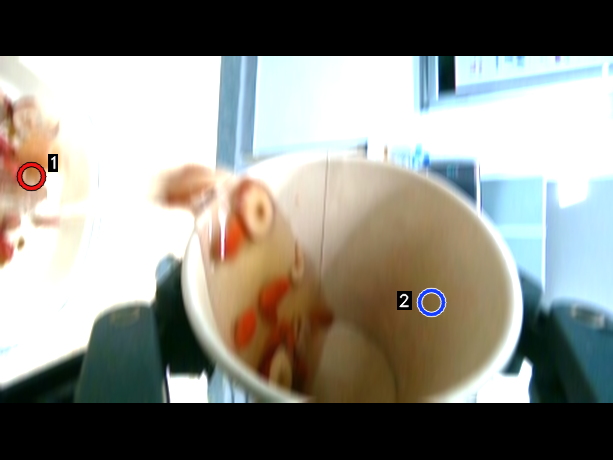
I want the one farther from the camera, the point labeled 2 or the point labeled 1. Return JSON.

{"result": "point labeled 1"}

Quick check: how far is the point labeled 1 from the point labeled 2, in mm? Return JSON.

{"result_mm": 202}

